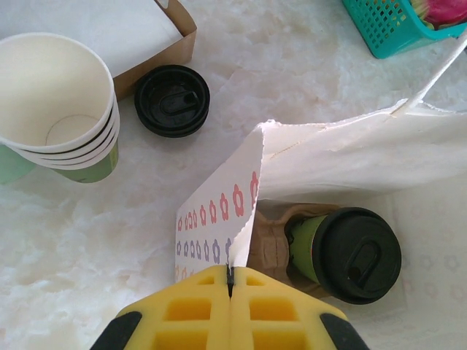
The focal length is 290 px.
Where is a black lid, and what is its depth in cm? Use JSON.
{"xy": [172, 94], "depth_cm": 36.3}
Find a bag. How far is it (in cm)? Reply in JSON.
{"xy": [395, 160], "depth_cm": 20.3}
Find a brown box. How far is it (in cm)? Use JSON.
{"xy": [179, 52], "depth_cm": 36.4}
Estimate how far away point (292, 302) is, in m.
0.070
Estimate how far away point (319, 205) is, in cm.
32.6
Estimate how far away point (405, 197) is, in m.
0.273
